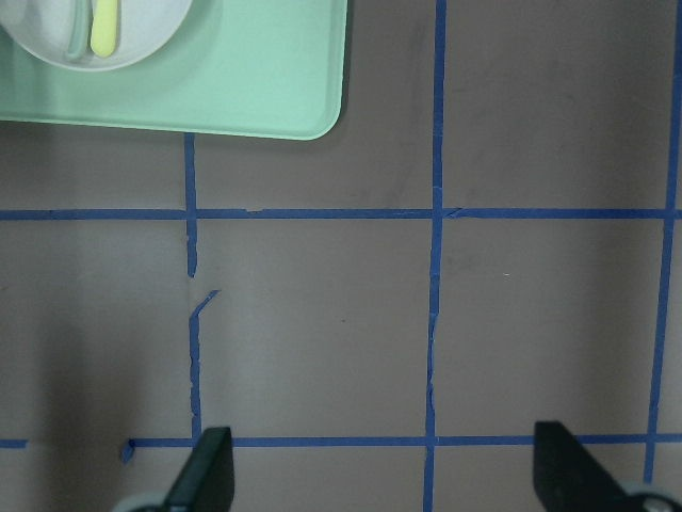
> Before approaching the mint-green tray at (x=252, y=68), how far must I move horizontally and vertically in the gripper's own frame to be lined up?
Left by 10 cm / up by 20 cm.
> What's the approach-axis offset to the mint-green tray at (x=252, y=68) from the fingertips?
Approx. 32 cm.
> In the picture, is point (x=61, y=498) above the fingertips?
No.
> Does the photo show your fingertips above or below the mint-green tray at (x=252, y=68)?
Below.
